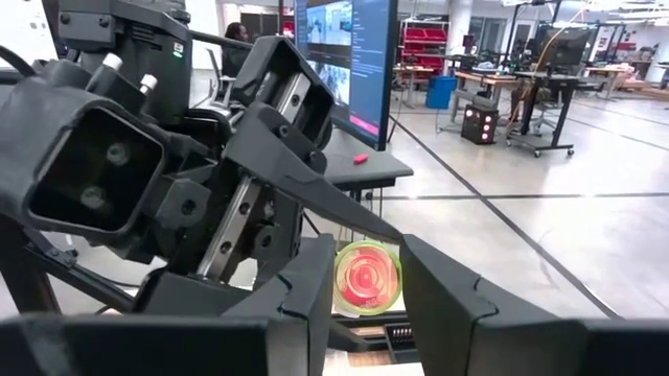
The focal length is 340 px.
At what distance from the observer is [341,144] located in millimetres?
1194

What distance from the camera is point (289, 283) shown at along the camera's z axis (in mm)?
71

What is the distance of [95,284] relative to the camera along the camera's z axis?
1.623 ft

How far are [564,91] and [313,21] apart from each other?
457.1 cm

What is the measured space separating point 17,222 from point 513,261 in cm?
247.9

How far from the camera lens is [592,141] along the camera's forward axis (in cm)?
481.1

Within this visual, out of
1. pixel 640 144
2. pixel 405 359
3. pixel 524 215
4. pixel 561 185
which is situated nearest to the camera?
pixel 405 359

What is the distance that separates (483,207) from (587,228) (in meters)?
0.796

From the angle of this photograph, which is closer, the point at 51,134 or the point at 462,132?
the point at 51,134

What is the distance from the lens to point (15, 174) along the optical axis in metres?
0.114

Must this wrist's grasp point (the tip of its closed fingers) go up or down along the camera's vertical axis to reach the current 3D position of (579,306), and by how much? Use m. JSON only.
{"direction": "down", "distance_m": 0.646}

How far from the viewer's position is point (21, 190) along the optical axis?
0.112 metres

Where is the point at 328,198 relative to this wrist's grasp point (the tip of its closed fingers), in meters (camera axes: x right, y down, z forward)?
(-0.013, -0.014, 0.039)

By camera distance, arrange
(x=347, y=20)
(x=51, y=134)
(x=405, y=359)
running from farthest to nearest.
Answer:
(x=347, y=20)
(x=405, y=359)
(x=51, y=134)

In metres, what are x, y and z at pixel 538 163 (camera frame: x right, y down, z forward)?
(2.412, -0.305, 3.979)

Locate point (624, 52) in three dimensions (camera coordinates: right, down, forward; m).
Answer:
(4.421, -2.083, 5.127)

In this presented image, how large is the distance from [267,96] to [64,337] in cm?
15.6

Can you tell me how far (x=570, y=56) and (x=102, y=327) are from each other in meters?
5.567

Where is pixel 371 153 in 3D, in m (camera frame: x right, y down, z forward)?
(0.123, -0.121, 1.131)

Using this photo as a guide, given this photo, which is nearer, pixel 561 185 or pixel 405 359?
pixel 405 359

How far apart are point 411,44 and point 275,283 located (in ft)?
20.655

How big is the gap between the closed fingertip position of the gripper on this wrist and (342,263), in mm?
10

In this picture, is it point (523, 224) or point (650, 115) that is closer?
point (523, 224)

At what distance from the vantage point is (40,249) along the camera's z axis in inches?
18.03

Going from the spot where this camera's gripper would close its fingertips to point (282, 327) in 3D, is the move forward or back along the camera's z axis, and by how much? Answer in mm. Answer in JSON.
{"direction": "back", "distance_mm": 62}

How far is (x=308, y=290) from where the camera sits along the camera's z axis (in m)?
0.069

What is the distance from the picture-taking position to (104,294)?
1.641ft
